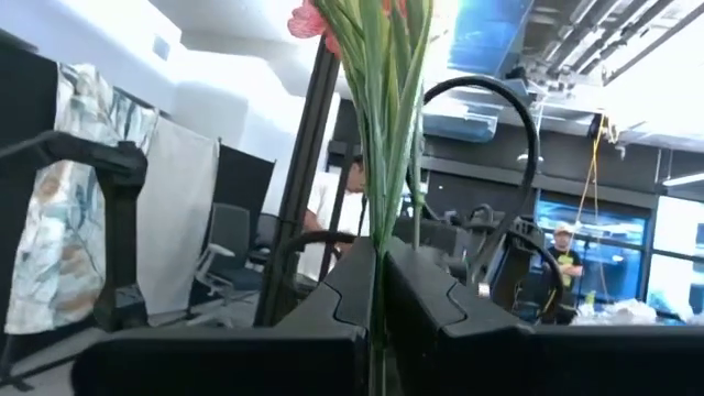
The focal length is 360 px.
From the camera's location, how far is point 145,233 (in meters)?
2.918

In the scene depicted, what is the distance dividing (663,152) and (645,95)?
1526mm

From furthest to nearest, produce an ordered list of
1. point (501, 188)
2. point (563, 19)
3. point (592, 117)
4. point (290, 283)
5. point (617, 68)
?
point (501, 188) → point (592, 117) → point (617, 68) → point (563, 19) → point (290, 283)

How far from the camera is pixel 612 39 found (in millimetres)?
2627

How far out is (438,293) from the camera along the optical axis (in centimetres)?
7.0

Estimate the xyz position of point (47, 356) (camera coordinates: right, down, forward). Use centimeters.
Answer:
(-187.5, 100.8, 219.2)

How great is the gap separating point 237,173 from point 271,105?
40.65 inches

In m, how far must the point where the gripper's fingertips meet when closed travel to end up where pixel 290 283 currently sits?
0.488

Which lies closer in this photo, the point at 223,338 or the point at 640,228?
the point at 223,338

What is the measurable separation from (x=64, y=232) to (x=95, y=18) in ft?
7.037

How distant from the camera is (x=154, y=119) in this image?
9.269 feet

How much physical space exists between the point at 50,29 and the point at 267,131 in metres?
2.038

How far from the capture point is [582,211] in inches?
171.13

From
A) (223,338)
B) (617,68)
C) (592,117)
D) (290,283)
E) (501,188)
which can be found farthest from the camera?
(501,188)

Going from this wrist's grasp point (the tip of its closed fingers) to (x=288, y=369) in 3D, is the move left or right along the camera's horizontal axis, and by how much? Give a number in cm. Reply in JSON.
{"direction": "left", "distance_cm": 1.6}

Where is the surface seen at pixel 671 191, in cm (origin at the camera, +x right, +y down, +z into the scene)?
(377.3, -3.0, 414.7)

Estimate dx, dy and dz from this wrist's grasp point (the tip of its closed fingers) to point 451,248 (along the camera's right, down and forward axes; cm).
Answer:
(5.6, 1.7, 12.5)

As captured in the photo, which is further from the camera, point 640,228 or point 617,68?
point 640,228

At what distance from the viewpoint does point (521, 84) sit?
9.622ft

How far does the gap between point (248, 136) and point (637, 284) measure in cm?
480.3

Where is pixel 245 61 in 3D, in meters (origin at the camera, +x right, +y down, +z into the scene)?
(-1.181, -1.509, 4.020)

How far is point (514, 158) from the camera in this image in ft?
15.131

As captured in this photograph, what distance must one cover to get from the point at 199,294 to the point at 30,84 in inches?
85.88

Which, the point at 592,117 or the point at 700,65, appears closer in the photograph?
the point at 700,65

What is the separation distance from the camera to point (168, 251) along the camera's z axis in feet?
10.249

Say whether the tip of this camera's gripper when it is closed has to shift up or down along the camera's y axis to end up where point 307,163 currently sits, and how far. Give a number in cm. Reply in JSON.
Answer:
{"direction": "up", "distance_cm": 7.0}

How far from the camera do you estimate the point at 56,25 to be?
113.72 inches
